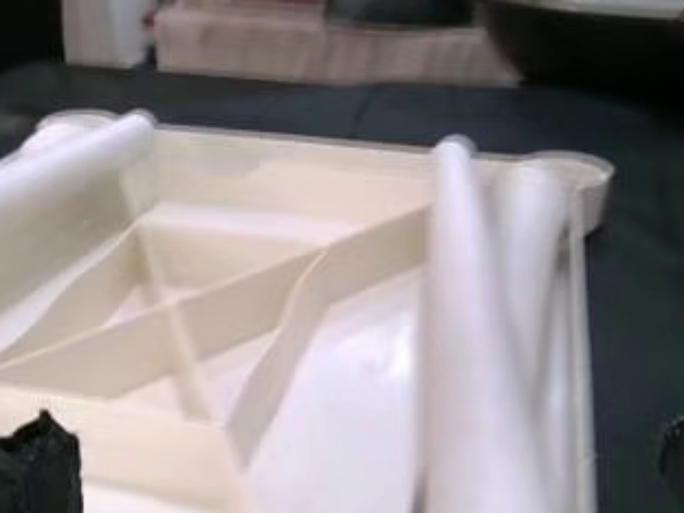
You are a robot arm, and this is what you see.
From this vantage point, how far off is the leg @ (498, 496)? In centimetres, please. 22.9
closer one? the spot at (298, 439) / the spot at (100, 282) spot at (298, 439)
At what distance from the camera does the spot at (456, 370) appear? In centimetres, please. 29.9
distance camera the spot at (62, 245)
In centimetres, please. 47.6
